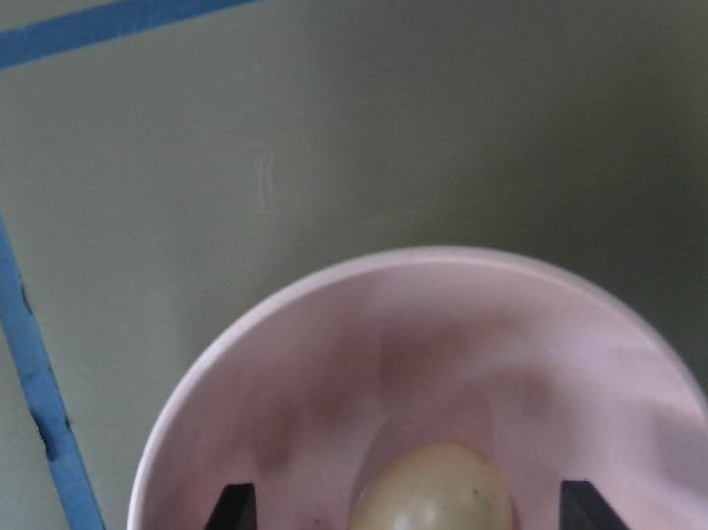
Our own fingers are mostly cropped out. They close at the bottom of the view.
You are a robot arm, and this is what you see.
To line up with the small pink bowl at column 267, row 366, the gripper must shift left.
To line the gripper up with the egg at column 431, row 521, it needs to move 0.006 metres right.
